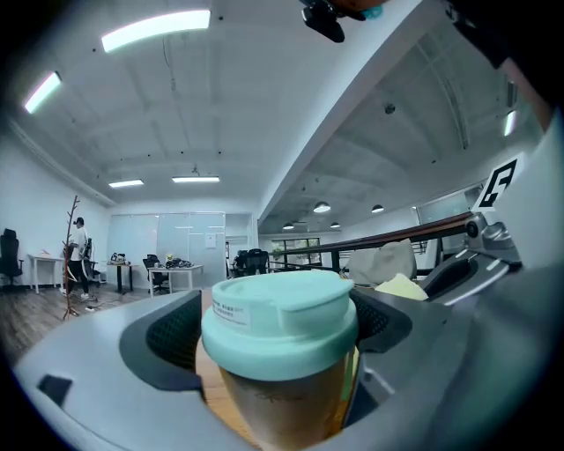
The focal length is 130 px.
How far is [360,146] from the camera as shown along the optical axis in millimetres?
3078

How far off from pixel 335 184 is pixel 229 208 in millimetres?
4059

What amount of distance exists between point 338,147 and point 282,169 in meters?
2.168

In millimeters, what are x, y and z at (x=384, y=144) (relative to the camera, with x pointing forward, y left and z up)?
(2892, -3015, 2324)

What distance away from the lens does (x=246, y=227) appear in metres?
4.634

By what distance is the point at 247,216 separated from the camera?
468.2 centimetres

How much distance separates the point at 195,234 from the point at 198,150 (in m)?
2.417

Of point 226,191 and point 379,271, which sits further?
point 226,191

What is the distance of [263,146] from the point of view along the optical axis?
10.530 feet

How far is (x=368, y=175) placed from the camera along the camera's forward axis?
437.9 cm

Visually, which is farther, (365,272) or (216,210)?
(216,210)

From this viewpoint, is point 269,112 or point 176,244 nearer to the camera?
point 269,112

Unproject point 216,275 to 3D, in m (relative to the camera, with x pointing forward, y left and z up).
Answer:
(3.552, 1.857, -1.463)

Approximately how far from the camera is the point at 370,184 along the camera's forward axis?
497.3 cm

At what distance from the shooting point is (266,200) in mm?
3394

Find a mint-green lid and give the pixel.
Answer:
(278, 325)

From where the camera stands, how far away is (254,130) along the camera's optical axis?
2.702 metres

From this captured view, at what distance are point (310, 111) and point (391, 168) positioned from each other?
4.626 metres
